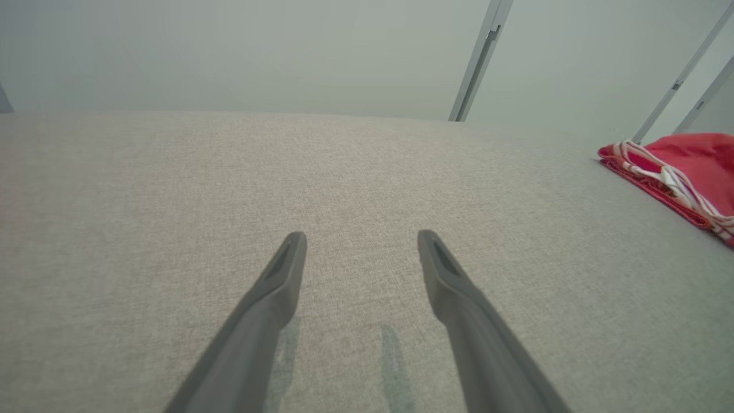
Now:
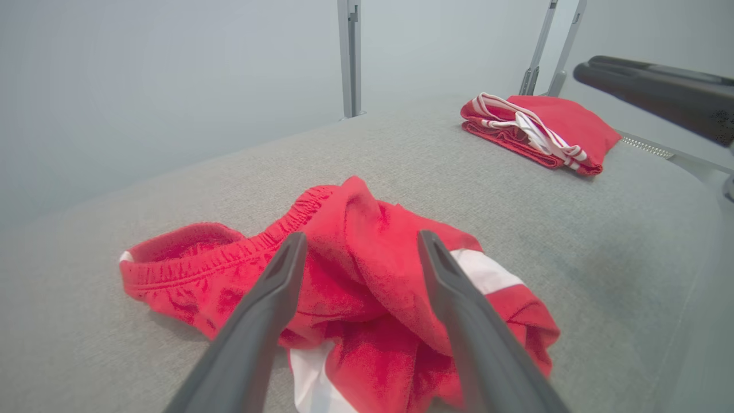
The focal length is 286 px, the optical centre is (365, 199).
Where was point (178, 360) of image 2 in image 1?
[368, 266]
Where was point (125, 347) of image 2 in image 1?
[313, 237]
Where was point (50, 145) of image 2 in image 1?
[198, 61]
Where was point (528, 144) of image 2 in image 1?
[675, 199]
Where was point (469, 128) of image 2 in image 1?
[609, 164]
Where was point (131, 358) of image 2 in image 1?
[320, 248]
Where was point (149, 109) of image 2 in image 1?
[289, 59]
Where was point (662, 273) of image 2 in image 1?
out of view
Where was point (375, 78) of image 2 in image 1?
[487, 98]
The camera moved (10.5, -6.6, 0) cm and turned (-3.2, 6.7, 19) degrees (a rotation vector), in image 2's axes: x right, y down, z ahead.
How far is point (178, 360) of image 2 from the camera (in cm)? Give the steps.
Match in image 1: (368, 266)
Lens distortion: small
With the camera's turn undone = (368, 266) rotated by (3.2, -6.7, -19) degrees = (354, 251)
Disparity in x = 354 − 178 = 176 px
Pixels from centre = 354 − 365 = -11 px
Depth = (focal length × move right − pixels from centre × move ahead) / disparity = (286 × 10.5 − (-11) × 0) / 176 = (3003 − 0) / 176 = 3003 / 176 = 17.1 cm
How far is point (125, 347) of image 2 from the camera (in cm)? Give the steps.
Match in image 1: (313, 237)
Lens distortion: too large to triangulate
Depth by eye ≈ 17.0 cm
